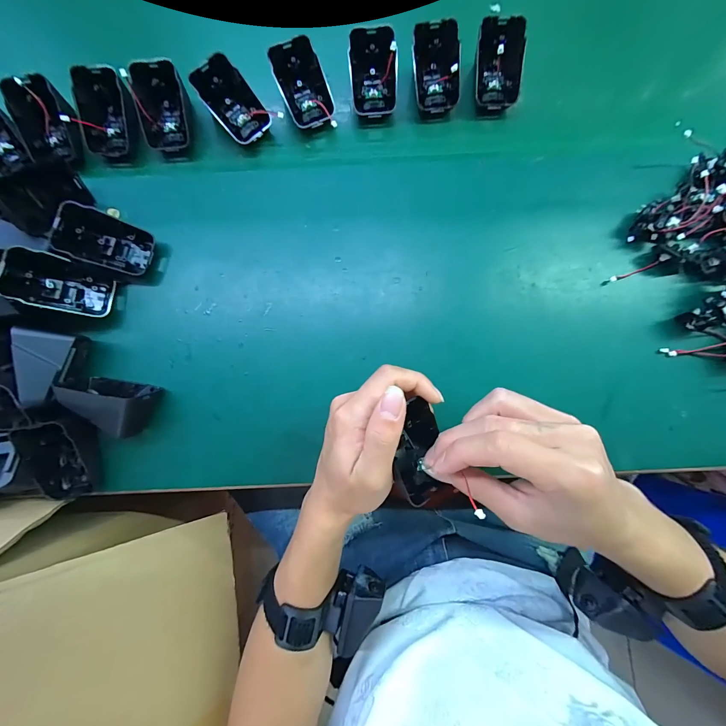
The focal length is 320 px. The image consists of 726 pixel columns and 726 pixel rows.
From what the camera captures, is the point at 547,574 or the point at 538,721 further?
the point at 547,574

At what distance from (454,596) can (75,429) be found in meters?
0.387

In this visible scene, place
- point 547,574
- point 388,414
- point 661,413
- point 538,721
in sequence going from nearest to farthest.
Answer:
point 388,414 < point 538,721 < point 661,413 < point 547,574

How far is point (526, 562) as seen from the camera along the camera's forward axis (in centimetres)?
37.4

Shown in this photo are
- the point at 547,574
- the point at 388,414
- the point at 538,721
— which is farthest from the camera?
the point at 547,574

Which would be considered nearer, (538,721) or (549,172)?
(538,721)

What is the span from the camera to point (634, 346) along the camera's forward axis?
29.1cm

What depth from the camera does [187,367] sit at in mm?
295

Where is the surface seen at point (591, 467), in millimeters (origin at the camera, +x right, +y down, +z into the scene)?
(116, 53, 164)

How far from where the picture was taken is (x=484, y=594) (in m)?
0.329

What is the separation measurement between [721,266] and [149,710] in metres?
0.618

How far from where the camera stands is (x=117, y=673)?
25.6 cm

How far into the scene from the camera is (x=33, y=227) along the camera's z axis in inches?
10.64

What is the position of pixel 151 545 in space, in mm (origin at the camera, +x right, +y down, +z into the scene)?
(-189, 163, 289)

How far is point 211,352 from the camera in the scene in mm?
296

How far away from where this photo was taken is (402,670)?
0.285 meters

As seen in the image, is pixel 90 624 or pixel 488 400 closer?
pixel 488 400

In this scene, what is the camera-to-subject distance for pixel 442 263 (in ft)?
1.001

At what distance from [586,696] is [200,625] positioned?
33.5 centimetres

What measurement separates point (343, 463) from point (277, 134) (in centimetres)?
32.9

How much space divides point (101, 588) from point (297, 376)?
22.4cm

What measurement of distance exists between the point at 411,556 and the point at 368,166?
423mm

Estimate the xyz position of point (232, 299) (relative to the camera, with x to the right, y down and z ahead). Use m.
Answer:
(-0.121, -0.059, 0.301)
